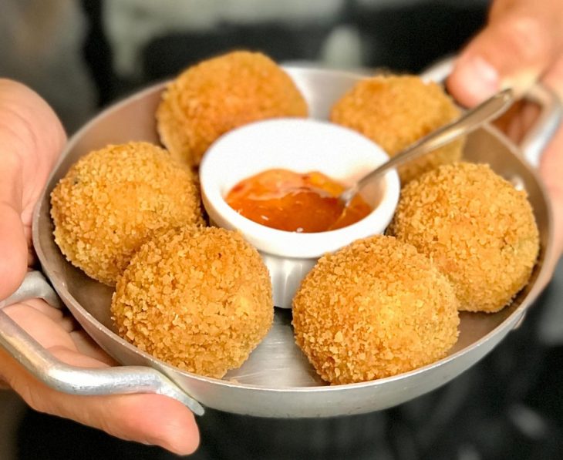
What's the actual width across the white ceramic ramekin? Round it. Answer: I'd put it at 7 cm.
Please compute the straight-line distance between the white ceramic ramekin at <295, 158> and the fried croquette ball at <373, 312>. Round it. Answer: My estimate is 8 cm.
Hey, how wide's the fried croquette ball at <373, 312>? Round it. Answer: Best guess: 5 cm.
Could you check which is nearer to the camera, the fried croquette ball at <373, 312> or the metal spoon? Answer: The fried croquette ball is in front.
